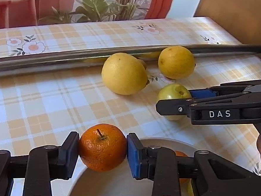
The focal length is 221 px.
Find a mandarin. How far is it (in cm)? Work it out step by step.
Position in the image: (102, 146)
Edges: (92, 126), (113, 168)
Apparent size = √((113 - 92)² + (168 - 126)²) = 47 px
True size ≈ 3.1 cm
Depth = focal length × true size / apparent size = 221 × 3.1 / 47 = 14.6 cm
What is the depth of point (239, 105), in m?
0.164
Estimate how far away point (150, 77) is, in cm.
35.5
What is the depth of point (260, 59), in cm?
52.4
